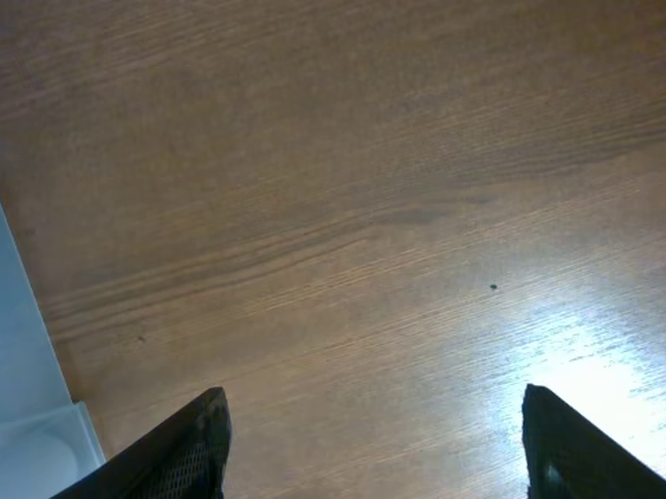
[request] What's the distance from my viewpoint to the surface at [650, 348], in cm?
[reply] I'd estimate 35.9 cm.
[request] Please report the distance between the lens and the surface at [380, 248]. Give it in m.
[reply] I'd estimate 0.354 m.
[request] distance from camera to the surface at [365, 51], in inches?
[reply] Estimated at 13.4 in.
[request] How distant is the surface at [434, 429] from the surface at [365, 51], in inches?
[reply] It's about 12.1 in.
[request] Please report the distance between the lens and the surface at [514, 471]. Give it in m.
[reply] About 0.370 m.
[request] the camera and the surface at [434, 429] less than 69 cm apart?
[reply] yep
